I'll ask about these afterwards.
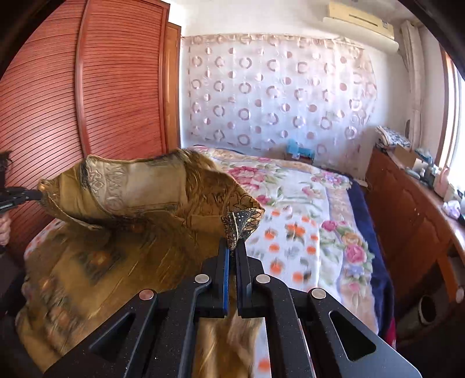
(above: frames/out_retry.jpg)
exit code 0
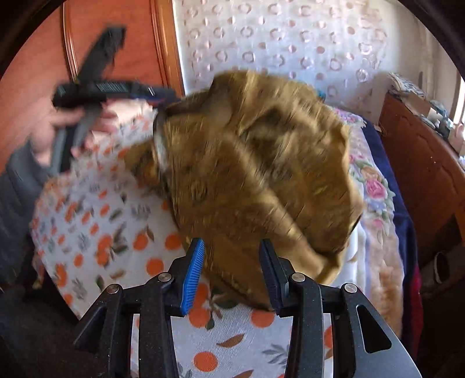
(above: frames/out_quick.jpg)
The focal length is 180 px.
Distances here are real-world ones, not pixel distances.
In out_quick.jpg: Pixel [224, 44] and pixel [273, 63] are 60 centimetres apart.
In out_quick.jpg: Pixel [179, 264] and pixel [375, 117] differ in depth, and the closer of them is pixel [179, 264].
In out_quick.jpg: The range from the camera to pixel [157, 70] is 97 centimetres.
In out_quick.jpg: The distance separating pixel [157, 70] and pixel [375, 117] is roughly 225 centimetres.
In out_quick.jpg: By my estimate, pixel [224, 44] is 148 centimetres from the camera.
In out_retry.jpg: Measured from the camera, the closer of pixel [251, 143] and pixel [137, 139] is pixel [137, 139].
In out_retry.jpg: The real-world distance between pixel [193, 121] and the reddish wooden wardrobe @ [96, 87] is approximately 161 centimetres.
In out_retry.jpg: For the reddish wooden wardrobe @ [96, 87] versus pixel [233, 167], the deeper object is pixel [233, 167].
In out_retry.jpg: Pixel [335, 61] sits 124 centimetres from the camera.
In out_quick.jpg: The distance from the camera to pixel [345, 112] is 106 centimetres.
